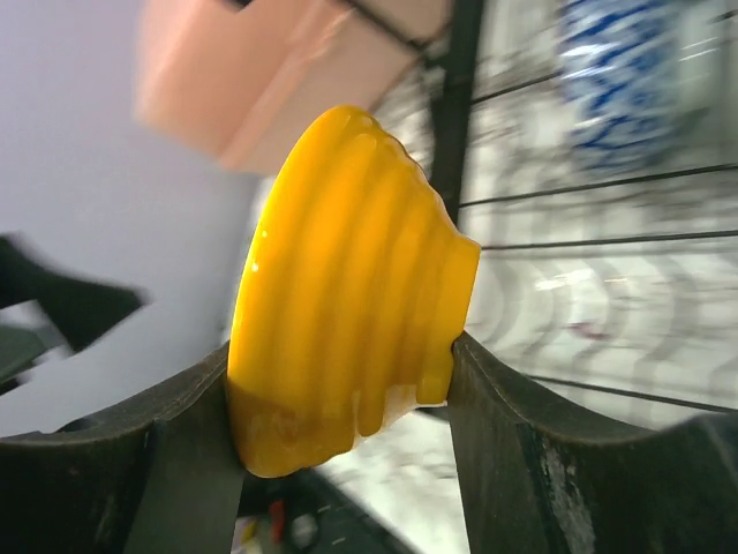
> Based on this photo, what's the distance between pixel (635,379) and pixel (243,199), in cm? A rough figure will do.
63
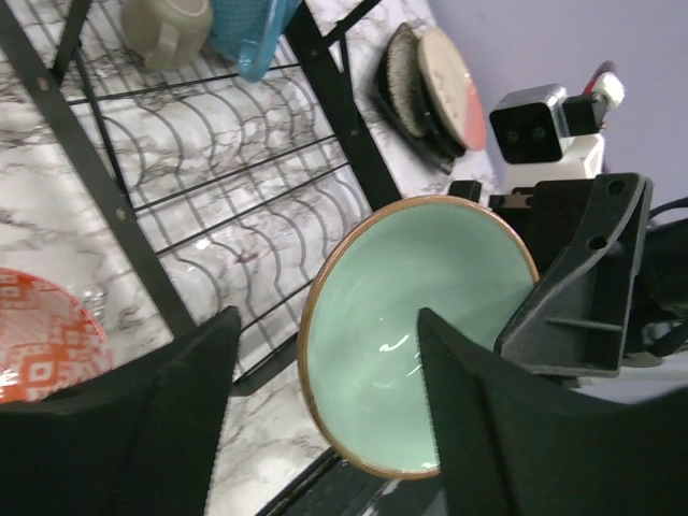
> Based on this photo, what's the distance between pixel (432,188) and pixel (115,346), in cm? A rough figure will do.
49
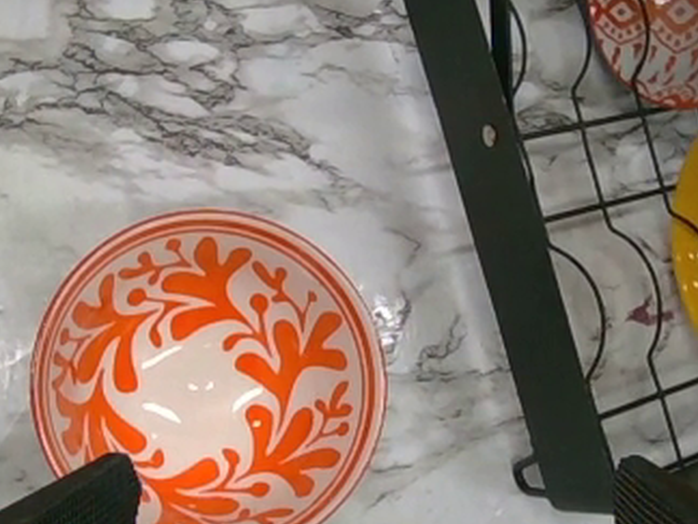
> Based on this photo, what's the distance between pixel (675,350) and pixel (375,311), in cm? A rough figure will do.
16
